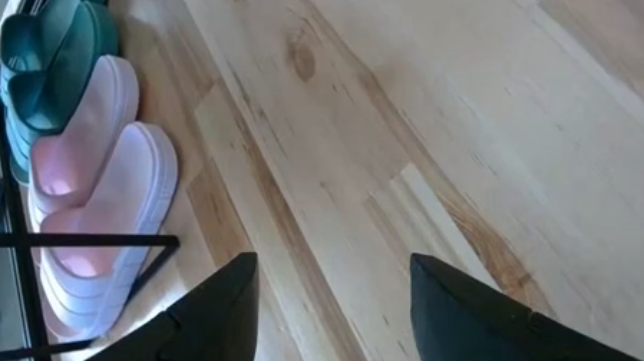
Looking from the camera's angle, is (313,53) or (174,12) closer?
(313,53)

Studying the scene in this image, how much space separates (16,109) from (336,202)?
0.436 meters

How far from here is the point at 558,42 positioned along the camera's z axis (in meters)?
0.219

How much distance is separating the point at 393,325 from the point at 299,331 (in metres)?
0.070

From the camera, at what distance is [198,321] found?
0.224 feet

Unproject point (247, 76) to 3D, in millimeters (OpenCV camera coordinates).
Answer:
(-58, -79, 356)

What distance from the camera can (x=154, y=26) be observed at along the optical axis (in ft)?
1.485

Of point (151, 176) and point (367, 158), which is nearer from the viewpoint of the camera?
point (367, 158)

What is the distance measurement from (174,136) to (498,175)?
284mm

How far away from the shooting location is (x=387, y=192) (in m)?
0.266

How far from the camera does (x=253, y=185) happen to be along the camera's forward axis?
338mm

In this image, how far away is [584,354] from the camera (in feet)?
0.206

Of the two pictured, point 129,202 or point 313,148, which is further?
point 129,202

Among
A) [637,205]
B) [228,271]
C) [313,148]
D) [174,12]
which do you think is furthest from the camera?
[174,12]

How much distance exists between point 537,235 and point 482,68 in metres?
0.088

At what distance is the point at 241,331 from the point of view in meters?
0.082

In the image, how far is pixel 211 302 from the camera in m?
0.075

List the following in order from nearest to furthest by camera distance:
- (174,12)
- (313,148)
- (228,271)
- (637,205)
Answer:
(228,271) → (637,205) → (313,148) → (174,12)

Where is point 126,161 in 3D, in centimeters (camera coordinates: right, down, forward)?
(-17.4, -1.7, 40.6)

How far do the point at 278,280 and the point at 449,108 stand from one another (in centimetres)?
15.6

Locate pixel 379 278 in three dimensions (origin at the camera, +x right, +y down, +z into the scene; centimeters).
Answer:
(3.2, 5.6, 26.3)

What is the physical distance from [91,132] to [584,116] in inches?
16.87

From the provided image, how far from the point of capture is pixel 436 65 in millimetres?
257
